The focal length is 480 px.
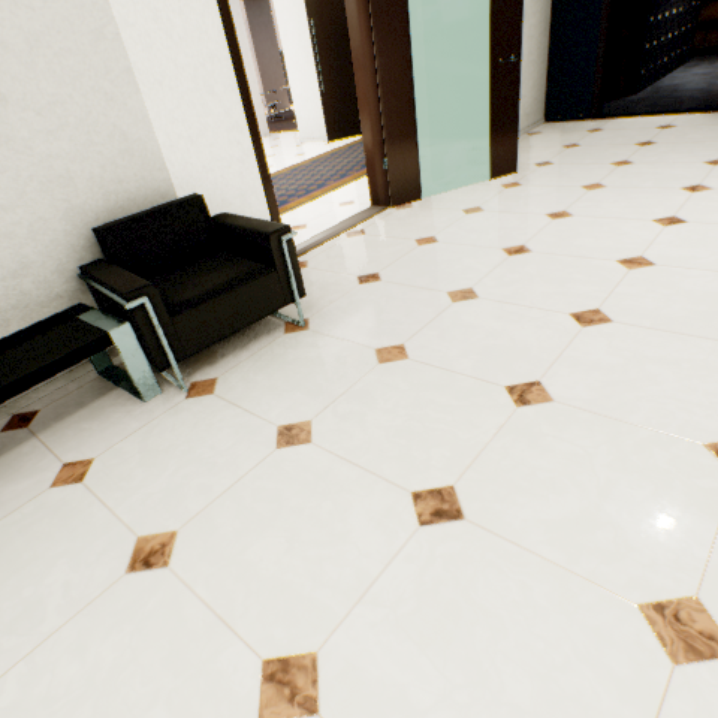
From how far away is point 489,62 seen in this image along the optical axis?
15.0 feet

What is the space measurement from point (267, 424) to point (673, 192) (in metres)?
3.76

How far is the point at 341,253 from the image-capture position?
159 inches

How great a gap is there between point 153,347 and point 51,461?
29.0 inches

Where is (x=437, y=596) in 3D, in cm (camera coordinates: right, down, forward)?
(23, 72, 142)

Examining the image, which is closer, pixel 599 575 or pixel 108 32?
pixel 599 575

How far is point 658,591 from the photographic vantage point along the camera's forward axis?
1354 mm

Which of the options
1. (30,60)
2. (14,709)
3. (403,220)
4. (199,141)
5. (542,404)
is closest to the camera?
(14,709)

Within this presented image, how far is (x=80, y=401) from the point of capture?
2.67 m

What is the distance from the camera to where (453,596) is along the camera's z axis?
1.41 m

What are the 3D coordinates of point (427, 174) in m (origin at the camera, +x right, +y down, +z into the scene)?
(0.71, -1.95, 5.29)

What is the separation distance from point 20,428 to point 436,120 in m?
4.72

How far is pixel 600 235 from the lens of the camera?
11.5 feet

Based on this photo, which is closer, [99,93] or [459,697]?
[459,697]

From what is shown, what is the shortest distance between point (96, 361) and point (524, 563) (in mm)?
2621

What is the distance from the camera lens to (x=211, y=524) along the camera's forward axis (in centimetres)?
177

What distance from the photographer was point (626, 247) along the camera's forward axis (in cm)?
328

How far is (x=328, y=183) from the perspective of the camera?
20.4ft

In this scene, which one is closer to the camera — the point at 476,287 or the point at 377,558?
the point at 377,558

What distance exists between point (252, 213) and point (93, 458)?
7.21ft

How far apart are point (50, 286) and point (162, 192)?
92cm

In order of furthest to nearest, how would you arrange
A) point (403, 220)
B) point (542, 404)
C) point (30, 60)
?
point (403, 220) → point (30, 60) → point (542, 404)

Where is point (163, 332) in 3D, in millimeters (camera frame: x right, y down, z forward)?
(-1009, -128, 2418)
